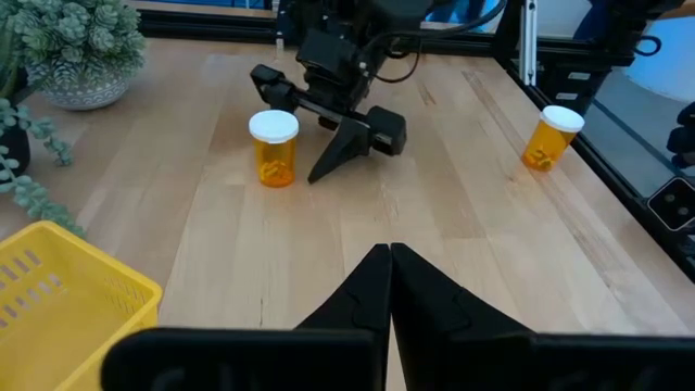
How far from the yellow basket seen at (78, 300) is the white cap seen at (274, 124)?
Approximately 8.0 in.

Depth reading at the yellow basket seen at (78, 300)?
About 9.9 in.

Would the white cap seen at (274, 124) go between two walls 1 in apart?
No.

